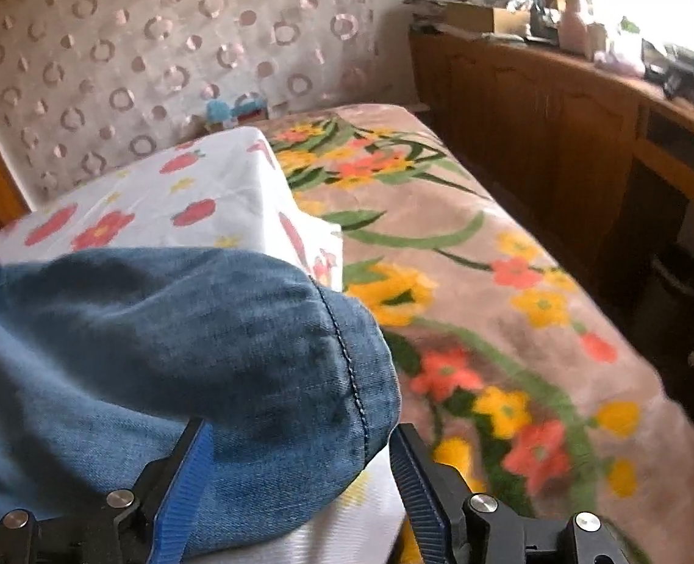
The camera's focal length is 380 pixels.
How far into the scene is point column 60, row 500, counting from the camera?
roughly 87 millimetres
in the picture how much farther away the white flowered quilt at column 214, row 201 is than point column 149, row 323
roughly 125 millimetres
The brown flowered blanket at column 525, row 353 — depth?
roughly 418 millimetres
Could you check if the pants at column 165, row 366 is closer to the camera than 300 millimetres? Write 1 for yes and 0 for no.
1
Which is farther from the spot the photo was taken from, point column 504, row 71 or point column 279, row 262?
point column 504, row 71
